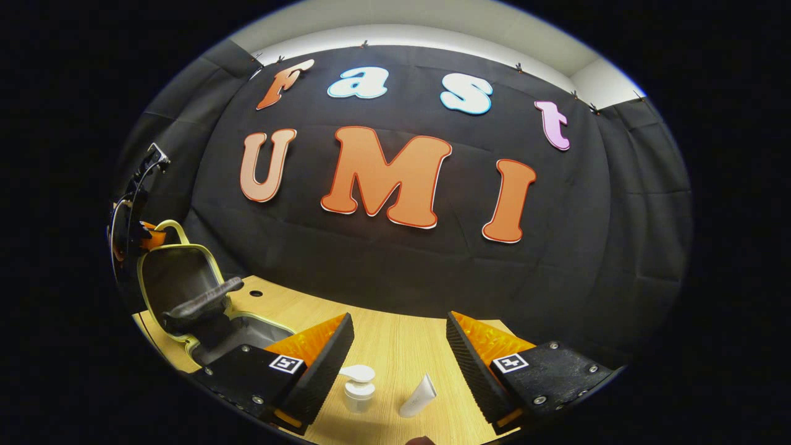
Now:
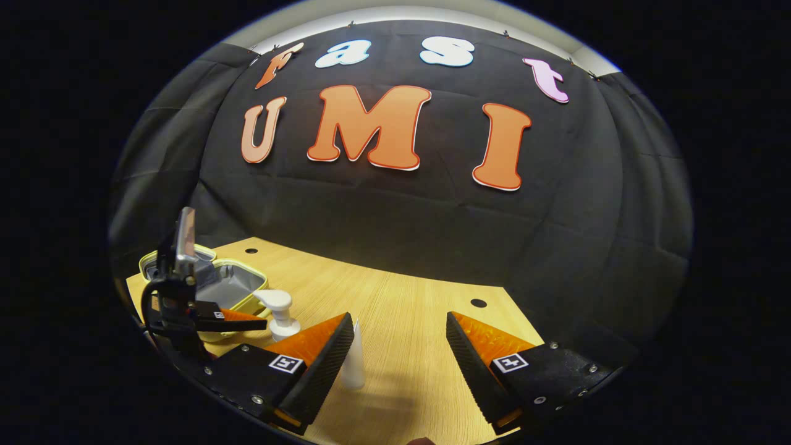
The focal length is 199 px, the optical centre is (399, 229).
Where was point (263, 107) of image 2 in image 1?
[267, 137]
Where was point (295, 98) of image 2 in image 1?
[305, 132]
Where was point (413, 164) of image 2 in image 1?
[430, 223]
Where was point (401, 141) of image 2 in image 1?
[421, 199]
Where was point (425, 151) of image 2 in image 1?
[442, 209]
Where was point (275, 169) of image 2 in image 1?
[282, 212]
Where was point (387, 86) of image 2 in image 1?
[407, 133]
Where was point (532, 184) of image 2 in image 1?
[530, 234]
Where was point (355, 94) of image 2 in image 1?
[374, 140]
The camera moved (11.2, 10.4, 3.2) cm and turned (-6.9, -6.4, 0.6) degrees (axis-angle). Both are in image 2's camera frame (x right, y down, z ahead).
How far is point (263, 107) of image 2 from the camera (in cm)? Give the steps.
Match in image 1: (267, 137)
Lens distortion: too large to triangulate
Depth by eye ≈ 50.6 cm
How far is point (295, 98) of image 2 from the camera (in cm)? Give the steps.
Match in image 1: (305, 132)
Lens distortion: too large to triangulate
Depth by eye ≈ 48.6 cm
